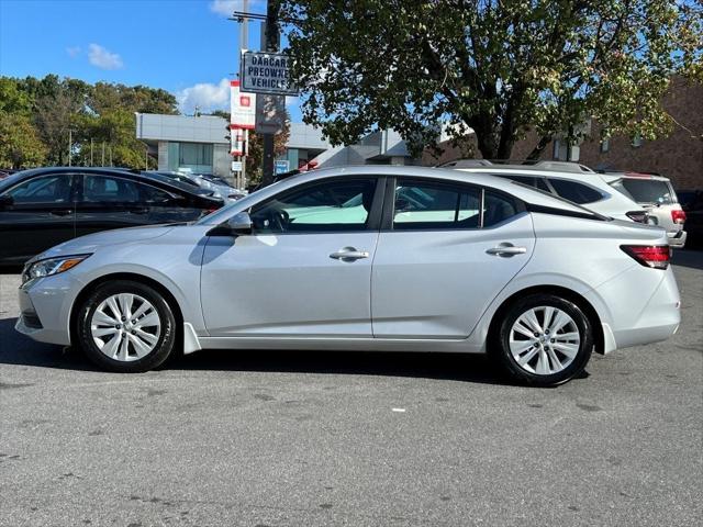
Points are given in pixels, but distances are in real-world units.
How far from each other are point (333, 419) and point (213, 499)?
1.27 metres

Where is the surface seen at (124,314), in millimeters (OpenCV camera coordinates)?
(-1751, 394, 5242)

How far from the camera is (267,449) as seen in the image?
398 cm

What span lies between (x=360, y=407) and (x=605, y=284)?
6.77ft

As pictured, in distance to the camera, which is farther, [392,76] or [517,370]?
[392,76]

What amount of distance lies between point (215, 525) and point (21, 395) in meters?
2.39

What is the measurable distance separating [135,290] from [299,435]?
1.86 metres

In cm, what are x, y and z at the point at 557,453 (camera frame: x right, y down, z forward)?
(123, 114, 406)

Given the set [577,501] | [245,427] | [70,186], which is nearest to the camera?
[577,501]

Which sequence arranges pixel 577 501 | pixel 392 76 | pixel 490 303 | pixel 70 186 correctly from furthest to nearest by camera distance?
pixel 392 76, pixel 70 186, pixel 490 303, pixel 577 501

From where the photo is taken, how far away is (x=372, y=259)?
5.09 m

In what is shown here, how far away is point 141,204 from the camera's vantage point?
9.90 m

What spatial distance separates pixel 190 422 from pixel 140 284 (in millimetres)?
1331

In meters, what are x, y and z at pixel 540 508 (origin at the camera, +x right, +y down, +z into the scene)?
(0.94, 1.22, 3.37)

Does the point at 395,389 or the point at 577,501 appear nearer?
the point at 577,501

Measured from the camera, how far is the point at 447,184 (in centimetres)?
531

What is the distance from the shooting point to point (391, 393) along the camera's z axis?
16.6ft

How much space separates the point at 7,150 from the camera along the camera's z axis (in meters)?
63.2

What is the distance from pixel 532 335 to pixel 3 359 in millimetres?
4306

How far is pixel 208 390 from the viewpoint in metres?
5.02

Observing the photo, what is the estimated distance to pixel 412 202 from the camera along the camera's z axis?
5281 millimetres

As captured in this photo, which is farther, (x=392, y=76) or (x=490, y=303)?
(x=392, y=76)

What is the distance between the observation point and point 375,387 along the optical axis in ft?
17.1
